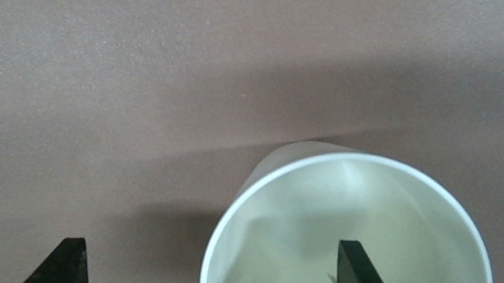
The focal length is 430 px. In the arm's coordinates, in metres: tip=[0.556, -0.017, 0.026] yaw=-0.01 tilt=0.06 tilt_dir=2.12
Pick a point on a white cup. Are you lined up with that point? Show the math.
White cup: pixel (315, 194)
Going straight down, the gripper lands at: (212, 264)
Error right in the image ≈ 0.044 m
Error up in the image ≈ 0.018 m
Image right, in the arm's axes = (cos(yaw), sin(yaw)) = (cos(-0.01), sin(-0.01)) = (1.000, -0.010)
Image up, in the arm's axes = (-sin(yaw), cos(yaw)) = (0.010, 1.000)
Move = error right × image right + error up × image up = 0.044 × (1.000, -0.010) + 0.018 × (0.010, 1.000) = (0.044, 0.018) m
Goal = tip + move = (0.556, -0.017) + (0.044, 0.018) = (0.600, 0.001) m
Distance to move = √(0.044² + 0.018²) = 0.048 m
Lined up (within 0.02 m)? 0.048 ≥ 0.02, so no
